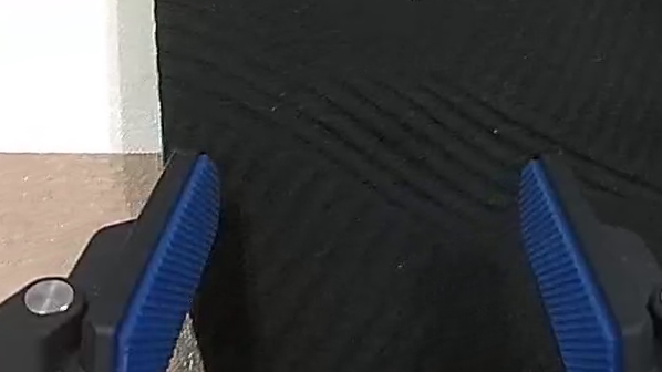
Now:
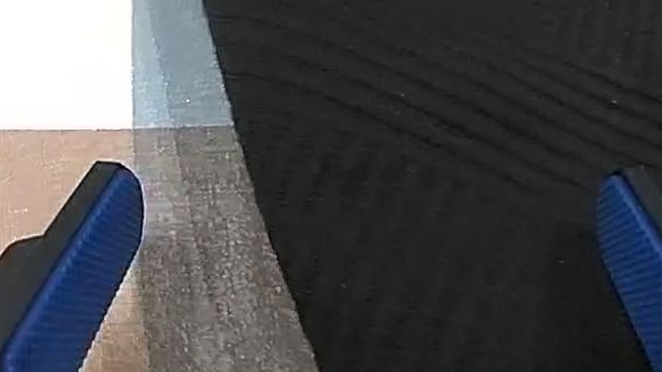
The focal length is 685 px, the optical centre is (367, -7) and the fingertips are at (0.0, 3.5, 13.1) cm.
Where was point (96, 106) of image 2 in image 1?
[122, 135]
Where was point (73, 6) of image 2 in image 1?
[103, 39]
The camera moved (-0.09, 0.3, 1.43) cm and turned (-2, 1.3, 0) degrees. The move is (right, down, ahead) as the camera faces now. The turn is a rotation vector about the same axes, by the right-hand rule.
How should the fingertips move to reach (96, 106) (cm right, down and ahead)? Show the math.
In image 1: (122, 135)
Lens distortion: too large to triangulate
Depth: about 14.9 cm
Right of the camera: about -6.3 cm
Down from the camera: about 2.7 cm
Offset = (right, down, depth) - fingertips = (-6.3, 2.7, 14.9) - (0.0, 3.5, 13.1) = (-6.3, -0.8, 1.8) cm
Between the fingers? no
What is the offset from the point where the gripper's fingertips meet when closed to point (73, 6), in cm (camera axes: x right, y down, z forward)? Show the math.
In image 1: (103, 39)
Lens distortion: too large to triangulate
Depth: about 16.7 cm
Right of the camera: about -7.7 cm
Down from the camera: about 0.3 cm
Offset = (right, down, depth) - fingertips = (-7.7, 0.3, 16.7) - (0.0, 3.5, 13.1) = (-7.7, -3.2, 3.6) cm
Between the fingers? no
